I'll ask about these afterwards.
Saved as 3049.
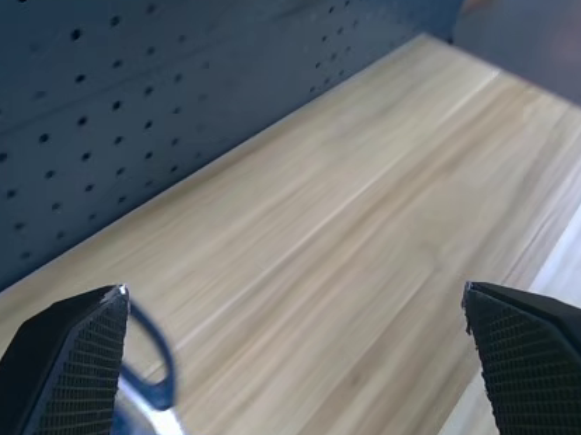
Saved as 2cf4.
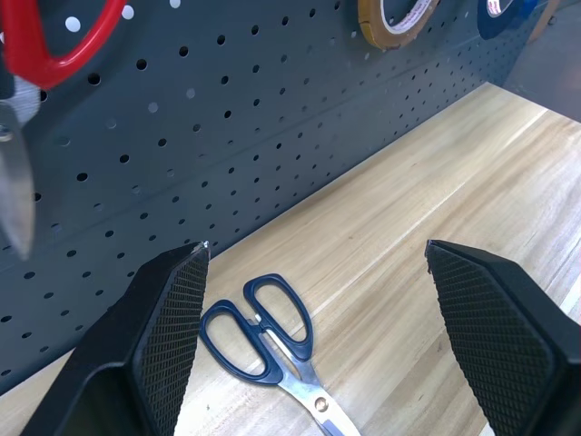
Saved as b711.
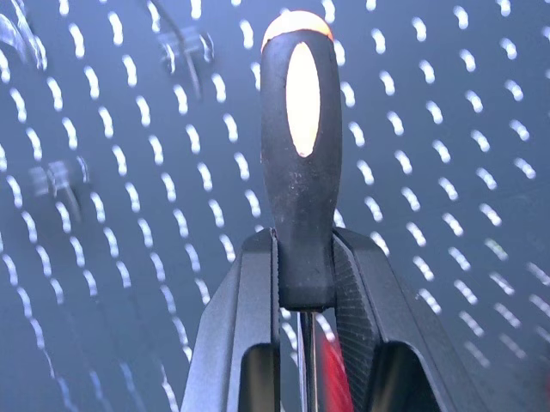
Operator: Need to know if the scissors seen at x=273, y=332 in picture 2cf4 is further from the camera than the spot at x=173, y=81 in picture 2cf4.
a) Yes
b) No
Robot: a
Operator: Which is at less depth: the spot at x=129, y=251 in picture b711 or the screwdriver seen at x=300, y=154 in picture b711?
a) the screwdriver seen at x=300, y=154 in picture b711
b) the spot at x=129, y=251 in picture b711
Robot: a
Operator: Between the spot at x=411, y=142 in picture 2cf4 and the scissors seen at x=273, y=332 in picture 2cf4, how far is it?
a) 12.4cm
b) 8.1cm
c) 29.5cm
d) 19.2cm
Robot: c
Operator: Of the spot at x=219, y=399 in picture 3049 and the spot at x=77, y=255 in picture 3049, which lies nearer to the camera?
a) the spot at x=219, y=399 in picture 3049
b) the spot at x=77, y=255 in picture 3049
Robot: a
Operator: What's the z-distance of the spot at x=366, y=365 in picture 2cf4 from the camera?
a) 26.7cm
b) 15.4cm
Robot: a
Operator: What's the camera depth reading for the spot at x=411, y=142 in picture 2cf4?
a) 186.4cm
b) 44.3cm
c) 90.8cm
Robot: b
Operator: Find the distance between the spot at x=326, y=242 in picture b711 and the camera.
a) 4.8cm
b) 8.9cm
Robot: b
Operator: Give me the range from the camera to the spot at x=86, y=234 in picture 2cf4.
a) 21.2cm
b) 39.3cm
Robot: a
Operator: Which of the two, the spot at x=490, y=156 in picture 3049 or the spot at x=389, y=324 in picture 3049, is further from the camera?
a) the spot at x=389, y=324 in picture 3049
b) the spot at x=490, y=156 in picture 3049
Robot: b
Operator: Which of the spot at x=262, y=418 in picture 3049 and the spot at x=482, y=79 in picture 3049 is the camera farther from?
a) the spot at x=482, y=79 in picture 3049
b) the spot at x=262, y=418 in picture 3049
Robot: a
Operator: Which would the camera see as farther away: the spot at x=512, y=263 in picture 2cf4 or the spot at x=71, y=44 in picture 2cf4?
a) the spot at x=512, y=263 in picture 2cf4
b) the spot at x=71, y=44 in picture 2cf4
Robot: b
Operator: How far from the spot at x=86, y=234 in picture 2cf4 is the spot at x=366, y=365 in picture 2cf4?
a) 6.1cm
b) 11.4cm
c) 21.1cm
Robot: c
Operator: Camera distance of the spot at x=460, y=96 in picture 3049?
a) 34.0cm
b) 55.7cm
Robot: b
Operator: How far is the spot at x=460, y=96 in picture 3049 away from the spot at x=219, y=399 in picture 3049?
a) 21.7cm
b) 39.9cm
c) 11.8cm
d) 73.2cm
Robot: b
